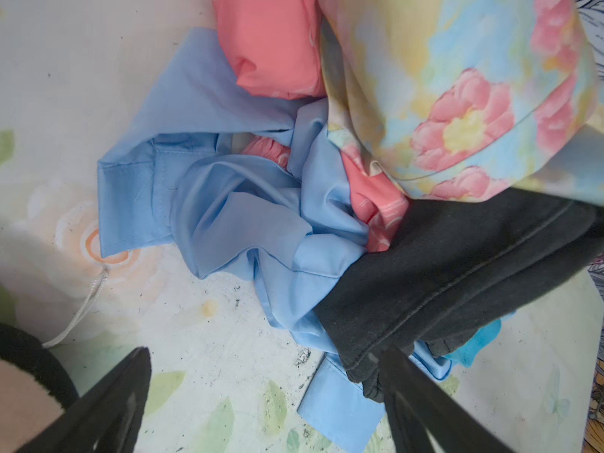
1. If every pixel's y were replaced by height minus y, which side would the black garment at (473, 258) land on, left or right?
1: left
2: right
2
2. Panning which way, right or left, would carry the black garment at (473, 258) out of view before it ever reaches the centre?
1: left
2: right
1
